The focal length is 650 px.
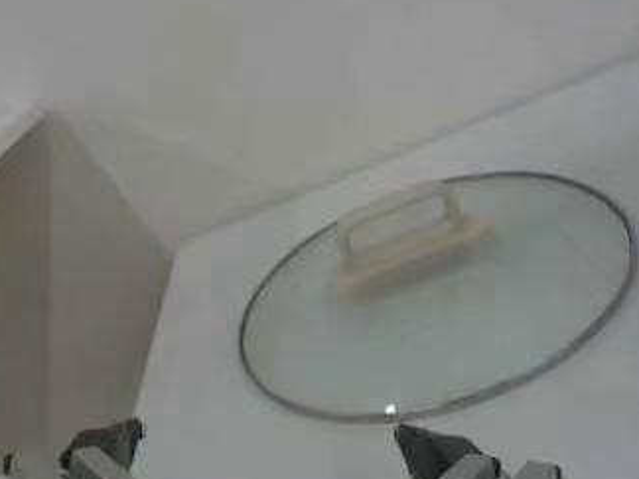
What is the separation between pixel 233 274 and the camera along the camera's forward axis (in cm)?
60.2

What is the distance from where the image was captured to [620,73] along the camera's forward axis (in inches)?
25.34

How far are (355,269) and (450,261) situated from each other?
7.3cm

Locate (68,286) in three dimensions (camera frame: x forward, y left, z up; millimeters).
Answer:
(739, 298, -56)

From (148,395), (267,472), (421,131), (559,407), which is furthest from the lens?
(421,131)

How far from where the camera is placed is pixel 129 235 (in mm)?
716

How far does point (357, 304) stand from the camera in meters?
0.477

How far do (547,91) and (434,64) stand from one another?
0.381 ft

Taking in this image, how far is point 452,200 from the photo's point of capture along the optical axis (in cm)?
46.1

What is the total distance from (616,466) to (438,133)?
43.9 cm

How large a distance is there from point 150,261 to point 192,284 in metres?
0.142

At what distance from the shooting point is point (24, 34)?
24.09 inches

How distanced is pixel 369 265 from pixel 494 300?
0.086m

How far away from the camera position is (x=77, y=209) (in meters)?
0.698

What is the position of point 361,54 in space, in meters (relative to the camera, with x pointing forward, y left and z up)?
(0.647, -0.039, 0.179)

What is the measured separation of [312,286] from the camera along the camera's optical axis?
1.713ft

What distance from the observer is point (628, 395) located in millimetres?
332

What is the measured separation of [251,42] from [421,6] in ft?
0.532

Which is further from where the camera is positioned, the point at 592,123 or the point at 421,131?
the point at 421,131

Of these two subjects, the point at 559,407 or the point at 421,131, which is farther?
the point at 421,131

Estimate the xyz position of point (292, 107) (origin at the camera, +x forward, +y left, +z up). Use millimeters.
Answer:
(665, 29, 133)

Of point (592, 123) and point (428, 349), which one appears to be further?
point (592, 123)

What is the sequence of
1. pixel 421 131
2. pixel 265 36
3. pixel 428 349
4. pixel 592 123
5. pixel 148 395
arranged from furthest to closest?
1. pixel 421 131
2. pixel 265 36
3. pixel 592 123
4. pixel 148 395
5. pixel 428 349
